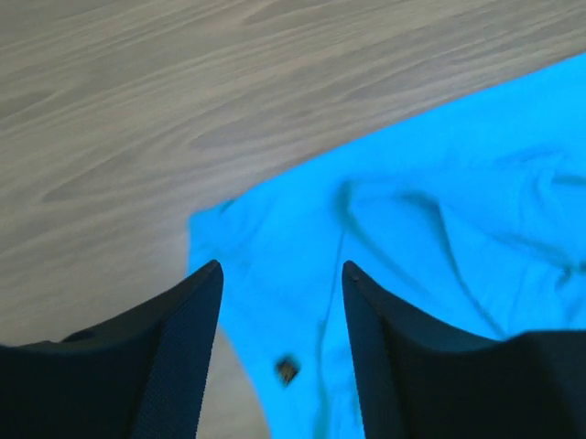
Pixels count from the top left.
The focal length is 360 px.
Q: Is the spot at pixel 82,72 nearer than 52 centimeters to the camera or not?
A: Yes.
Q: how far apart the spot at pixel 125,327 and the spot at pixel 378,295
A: 6.6 centimeters.
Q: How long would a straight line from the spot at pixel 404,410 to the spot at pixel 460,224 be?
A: 20.7 centimeters.
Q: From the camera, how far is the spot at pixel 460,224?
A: 24.5 centimeters.
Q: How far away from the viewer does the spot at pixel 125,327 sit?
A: 8.0 centimeters.
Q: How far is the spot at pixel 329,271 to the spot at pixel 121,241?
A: 15.5 centimeters.
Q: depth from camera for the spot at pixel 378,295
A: 10.3 centimeters.
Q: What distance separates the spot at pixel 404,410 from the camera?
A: 6.3 centimeters.
